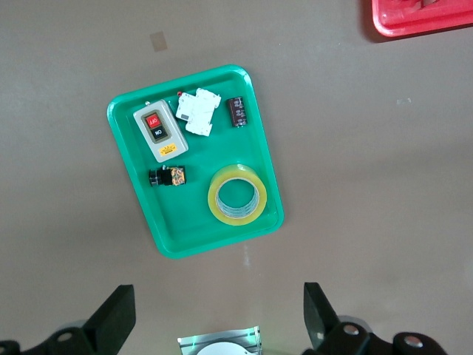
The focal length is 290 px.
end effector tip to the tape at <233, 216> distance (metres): 0.392
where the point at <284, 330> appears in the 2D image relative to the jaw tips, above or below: below
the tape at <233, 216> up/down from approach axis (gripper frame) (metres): 0.041 down
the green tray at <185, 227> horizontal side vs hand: left
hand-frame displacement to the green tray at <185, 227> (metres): 0.103 left, then 0.073 down, then 0.430 forward
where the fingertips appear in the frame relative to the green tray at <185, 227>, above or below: below
